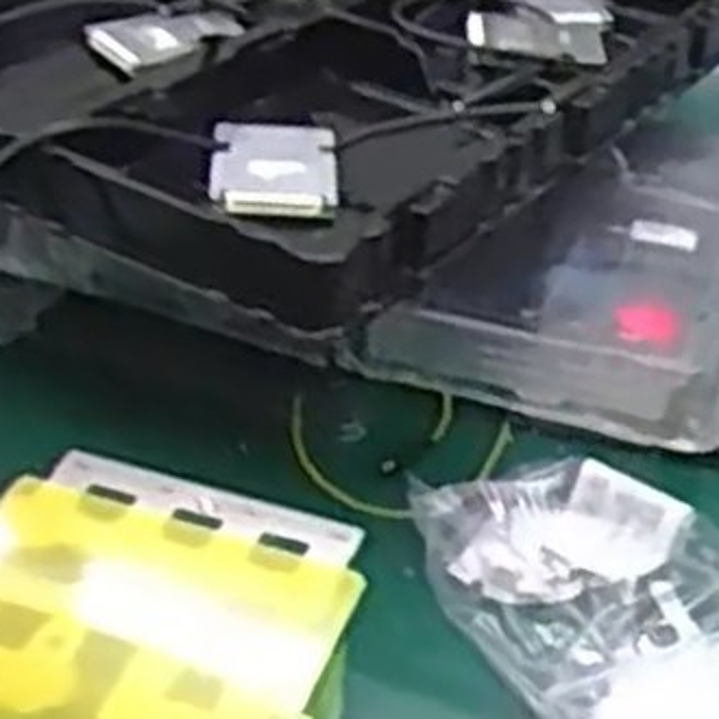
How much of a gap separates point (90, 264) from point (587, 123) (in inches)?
10.68

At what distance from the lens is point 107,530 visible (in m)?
0.62

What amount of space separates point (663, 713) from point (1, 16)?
1.628ft

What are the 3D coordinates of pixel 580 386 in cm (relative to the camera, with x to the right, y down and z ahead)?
(9.9, 1.2, 74.0)

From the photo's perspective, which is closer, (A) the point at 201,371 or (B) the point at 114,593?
(B) the point at 114,593

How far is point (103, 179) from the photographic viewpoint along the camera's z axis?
74.2cm

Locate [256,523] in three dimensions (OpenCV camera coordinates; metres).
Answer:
(-0.038, 0.061, 0.631)

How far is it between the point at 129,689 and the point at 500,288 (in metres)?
0.31

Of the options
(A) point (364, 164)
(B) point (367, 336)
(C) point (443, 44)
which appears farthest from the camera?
(C) point (443, 44)

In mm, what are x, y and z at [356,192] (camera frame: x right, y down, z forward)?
(-2, -82, 813)

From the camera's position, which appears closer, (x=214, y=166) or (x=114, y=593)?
(x=114, y=593)

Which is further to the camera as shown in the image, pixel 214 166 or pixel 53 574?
pixel 214 166

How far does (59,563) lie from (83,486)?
0.04 meters

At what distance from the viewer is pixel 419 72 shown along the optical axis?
90.8 centimetres

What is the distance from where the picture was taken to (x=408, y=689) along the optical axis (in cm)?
74.1

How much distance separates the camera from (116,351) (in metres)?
0.87

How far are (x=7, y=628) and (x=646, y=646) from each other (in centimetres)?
28.6

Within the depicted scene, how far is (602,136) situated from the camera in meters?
0.87

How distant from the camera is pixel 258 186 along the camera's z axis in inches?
30.81

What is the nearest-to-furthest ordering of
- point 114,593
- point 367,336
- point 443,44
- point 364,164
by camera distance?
point 114,593 → point 367,336 → point 364,164 → point 443,44

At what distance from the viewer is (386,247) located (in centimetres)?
74.7

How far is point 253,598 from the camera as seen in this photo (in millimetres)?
592

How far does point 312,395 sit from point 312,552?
260 mm
